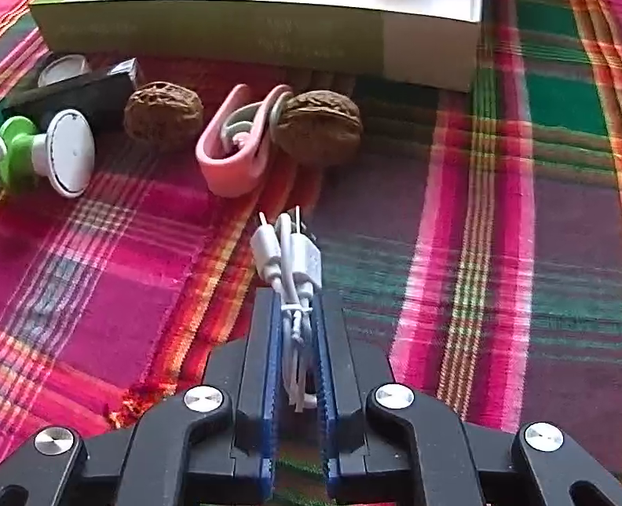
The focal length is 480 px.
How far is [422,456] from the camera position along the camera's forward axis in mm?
70

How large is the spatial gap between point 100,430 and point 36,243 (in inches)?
3.16

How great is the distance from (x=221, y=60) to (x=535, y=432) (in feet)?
0.663

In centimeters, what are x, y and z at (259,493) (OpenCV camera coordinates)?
(-0.8, 4.0, 7.4)

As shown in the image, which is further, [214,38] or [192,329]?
[214,38]

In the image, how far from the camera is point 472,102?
0.605 ft

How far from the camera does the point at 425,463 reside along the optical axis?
0.227 ft

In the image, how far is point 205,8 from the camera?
0.187m

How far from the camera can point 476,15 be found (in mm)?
160

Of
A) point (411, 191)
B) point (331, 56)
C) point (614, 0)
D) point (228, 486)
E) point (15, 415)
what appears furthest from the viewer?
point (614, 0)

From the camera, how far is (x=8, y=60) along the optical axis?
24.8 centimetres

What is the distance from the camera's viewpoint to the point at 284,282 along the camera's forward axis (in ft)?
0.415

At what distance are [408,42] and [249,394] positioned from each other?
150mm

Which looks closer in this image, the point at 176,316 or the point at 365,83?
the point at 176,316

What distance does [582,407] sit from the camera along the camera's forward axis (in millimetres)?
117

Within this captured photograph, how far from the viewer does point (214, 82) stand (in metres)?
0.205

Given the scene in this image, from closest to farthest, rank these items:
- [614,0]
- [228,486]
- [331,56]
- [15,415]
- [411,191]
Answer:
[228,486]
[15,415]
[411,191]
[331,56]
[614,0]

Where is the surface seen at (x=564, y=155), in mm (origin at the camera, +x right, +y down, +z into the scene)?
(98, -34, 165)

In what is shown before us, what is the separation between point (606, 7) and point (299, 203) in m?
0.228

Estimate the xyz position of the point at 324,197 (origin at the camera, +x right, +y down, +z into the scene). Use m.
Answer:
(0.005, -0.019, 0.165)

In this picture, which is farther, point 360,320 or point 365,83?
point 365,83

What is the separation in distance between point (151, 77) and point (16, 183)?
0.283 ft

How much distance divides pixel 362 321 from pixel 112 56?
194 millimetres
